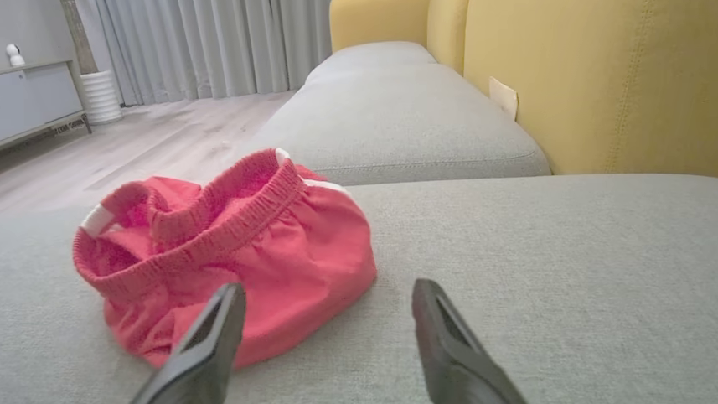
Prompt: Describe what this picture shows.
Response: A crumpled pink garment with white stripes lies on a grey and yellow sofa in front of two gripper fingers, with a wood-look floor, a cabinet and grey curtains behind.

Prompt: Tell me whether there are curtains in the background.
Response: Yes, grey curtains hang in the background.

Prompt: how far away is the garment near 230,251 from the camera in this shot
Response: about 0.221 m

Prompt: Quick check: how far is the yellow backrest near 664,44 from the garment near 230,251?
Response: about 0.571 m

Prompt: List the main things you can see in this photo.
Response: A pink elastic-waisted garment, a sofa, curtains, a white ribbed pot, a cabinet and two gripper fingers are in view.

